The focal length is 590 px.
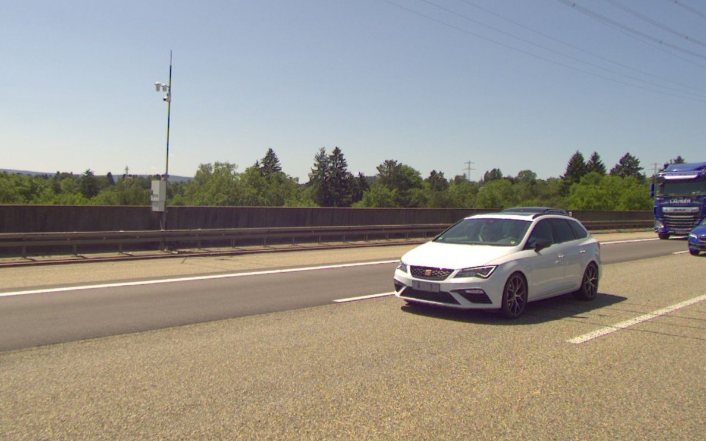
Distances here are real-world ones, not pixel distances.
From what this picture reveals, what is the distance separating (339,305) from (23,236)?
9127 mm

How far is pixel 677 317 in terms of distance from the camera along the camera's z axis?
29.1 ft

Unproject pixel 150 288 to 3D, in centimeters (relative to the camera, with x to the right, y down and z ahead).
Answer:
(-364, 118, 1022)

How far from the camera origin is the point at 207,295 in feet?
31.7

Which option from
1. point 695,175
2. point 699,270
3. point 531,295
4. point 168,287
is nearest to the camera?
point 531,295

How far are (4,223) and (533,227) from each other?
12761mm

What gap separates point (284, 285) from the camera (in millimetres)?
10969

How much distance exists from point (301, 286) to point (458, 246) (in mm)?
3340

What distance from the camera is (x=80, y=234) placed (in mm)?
14640

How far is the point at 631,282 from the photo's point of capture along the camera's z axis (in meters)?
12.8

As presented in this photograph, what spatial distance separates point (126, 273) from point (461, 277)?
7558 millimetres

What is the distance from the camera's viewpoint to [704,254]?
21.5 meters

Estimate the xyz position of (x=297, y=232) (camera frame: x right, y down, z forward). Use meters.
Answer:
(-1.96, 0.39, 20.58)

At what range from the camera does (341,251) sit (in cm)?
2001

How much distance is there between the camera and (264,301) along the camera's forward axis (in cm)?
909

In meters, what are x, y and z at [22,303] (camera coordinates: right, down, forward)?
(-4.93, 1.20, 8.25)

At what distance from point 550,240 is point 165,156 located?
12.1 m

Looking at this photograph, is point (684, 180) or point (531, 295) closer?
point (531, 295)

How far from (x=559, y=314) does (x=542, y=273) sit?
0.59 meters

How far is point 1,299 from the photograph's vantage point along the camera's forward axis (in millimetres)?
8567

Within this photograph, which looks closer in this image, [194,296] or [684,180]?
[194,296]

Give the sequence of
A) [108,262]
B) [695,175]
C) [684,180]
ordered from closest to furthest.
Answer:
[108,262] → [695,175] → [684,180]

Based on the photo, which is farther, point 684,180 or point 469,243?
point 684,180
